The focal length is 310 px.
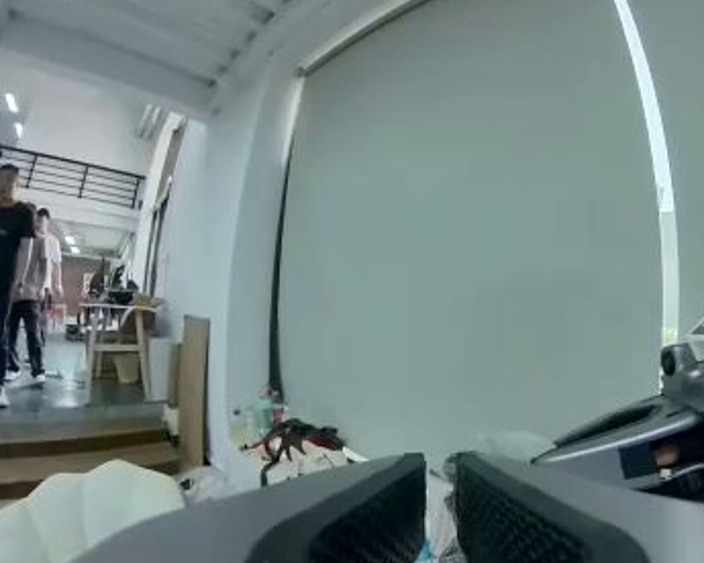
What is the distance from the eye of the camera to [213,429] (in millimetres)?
1705

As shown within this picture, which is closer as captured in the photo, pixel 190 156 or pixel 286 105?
pixel 286 105

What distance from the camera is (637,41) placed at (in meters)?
0.503

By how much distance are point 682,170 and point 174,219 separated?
11.265 ft

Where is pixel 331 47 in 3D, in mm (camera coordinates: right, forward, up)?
(-183, 1584, 1315)

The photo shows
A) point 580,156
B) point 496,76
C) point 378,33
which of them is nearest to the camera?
point 580,156

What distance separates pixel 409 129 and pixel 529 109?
466mm

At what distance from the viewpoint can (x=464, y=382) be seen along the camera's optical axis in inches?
33.15

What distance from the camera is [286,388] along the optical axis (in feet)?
5.238

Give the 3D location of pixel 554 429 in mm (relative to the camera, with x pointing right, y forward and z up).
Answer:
(498, 621, -386)

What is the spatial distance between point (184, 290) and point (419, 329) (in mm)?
1959

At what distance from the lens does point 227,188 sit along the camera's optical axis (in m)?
1.801

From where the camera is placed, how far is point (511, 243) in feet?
2.523

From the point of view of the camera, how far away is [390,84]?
3.994ft

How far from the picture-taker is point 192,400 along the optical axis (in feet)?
6.204

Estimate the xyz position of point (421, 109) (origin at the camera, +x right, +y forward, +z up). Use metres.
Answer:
(0.230, 1.073, 0.656)

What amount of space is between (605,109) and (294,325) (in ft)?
4.950

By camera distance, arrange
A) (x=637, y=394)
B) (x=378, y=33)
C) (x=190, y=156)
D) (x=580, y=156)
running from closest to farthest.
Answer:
(x=637, y=394)
(x=580, y=156)
(x=378, y=33)
(x=190, y=156)

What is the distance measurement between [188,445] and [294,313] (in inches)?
50.06

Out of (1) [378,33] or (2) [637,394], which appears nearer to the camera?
(2) [637,394]

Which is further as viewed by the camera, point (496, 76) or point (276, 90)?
point (276, 90)

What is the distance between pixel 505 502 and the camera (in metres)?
0.067

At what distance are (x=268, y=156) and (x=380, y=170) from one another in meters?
0.810
